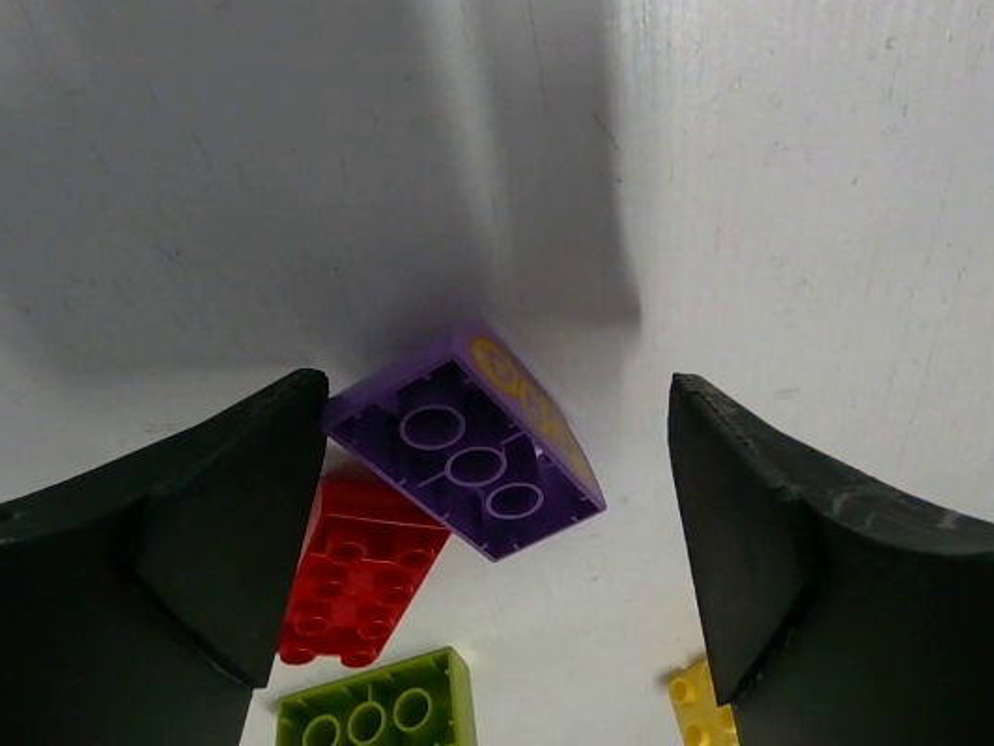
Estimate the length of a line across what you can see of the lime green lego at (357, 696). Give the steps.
Actual size ~ 6.6 cm
Edges: (284, 696), (471, 696)
Size in the image = 471 - 284 = 187 px
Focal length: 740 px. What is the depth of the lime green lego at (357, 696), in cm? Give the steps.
Distance = focal length * actual size / size in the image = 740 * 6.6 / 187 = 26.1 cm
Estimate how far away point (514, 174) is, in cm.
13.8
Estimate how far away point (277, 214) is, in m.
0.136
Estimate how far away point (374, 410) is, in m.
0.146
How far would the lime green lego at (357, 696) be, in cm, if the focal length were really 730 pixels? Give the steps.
Distance = focal length * actual size / size in the image = 730 * 6.6 / 187 = 25.8 cm
